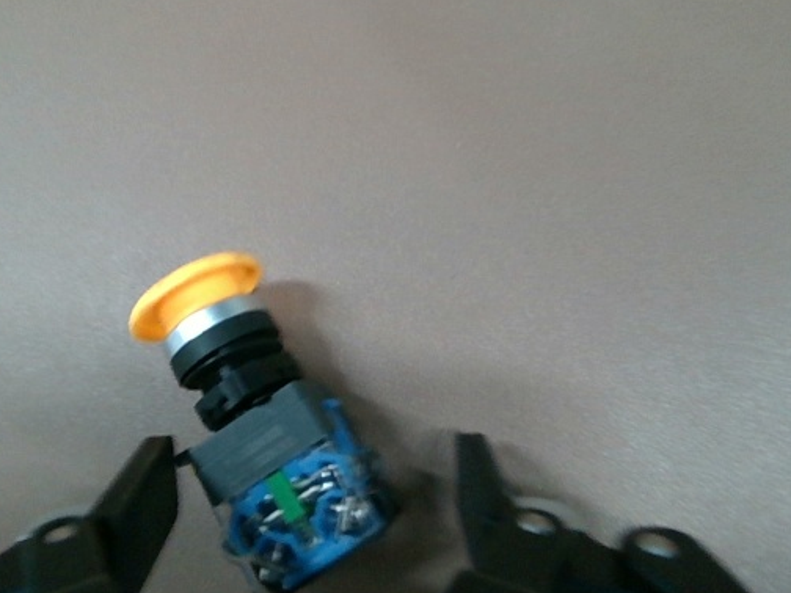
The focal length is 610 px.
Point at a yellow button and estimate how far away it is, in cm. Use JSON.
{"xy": [222, 276], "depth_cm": 15.8}
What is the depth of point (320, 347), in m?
0.175
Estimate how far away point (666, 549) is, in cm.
9.9
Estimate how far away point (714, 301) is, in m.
0.152
